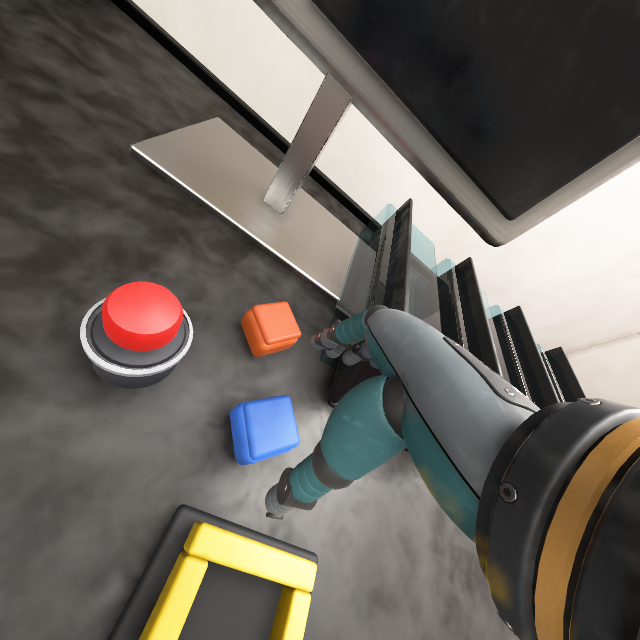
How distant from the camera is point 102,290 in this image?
0.25 m

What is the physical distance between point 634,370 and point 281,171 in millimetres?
2807

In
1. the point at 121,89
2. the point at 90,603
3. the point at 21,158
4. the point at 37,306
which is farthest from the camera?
the point at 121,89

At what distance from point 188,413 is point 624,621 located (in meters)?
0.27

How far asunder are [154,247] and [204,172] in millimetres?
163

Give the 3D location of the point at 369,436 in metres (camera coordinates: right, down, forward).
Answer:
(0.018, 0.043, 0.093)

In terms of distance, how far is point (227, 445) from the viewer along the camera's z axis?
0.805 feet

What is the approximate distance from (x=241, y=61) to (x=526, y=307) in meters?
2.57

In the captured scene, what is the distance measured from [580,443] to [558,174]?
38.4 cm

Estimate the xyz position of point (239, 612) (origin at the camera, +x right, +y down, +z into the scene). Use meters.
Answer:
(-0.059, 0.216, 0.186)

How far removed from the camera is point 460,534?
1.174 feet

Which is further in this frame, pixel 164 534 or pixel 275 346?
pixel 275 346

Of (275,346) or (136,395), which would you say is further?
(275,346)

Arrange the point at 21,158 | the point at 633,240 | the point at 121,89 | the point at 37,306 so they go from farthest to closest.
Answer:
1. the point at 633,240
2. the point at 121,89
3. the point at 21,158
4. the point at 37,306

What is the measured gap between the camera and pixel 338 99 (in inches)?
12.23

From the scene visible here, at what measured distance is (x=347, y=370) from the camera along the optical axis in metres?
0.32

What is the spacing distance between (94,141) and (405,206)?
1.645 feet

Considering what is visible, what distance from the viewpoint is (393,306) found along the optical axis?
32.1cm

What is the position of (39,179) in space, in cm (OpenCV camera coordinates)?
(-28.9, -14.5, 26.0)

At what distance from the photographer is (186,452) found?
0.23 meters

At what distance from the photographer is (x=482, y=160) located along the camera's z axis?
0.990 ft

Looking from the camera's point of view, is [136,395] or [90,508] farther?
[136,395]

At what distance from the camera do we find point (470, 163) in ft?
1.01
